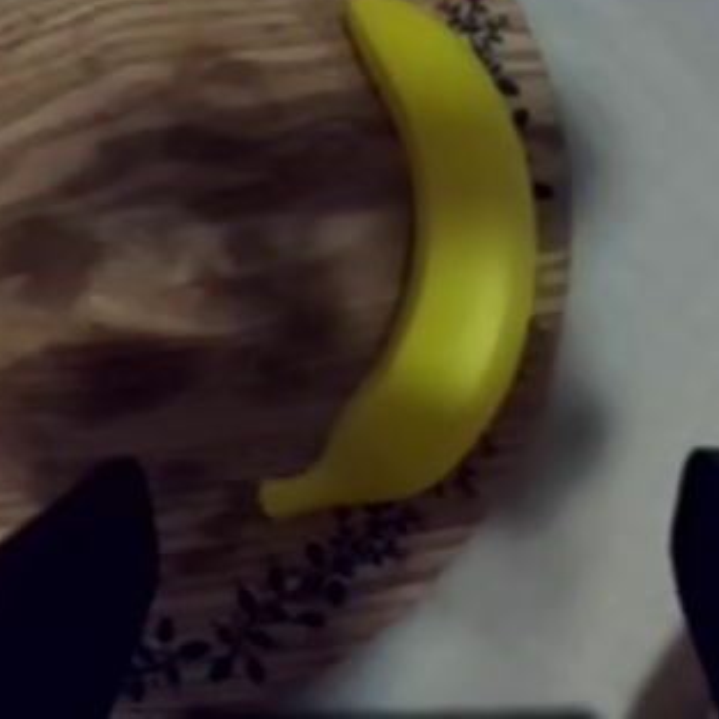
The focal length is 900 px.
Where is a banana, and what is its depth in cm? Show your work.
Position in the image: (416, 414)
Edge pixels: (376, 499), (460, 41)
Size in pixels = √((460 - 376)² + (499 - 41)²) = 466 px
True size ≈ 12.4 cm
Depth = focal length · true size / size in pixels = 900 · 12.4 / 466 = 23.9 cm
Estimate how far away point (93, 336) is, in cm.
24.0
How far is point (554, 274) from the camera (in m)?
0.256
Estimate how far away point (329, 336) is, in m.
0.250
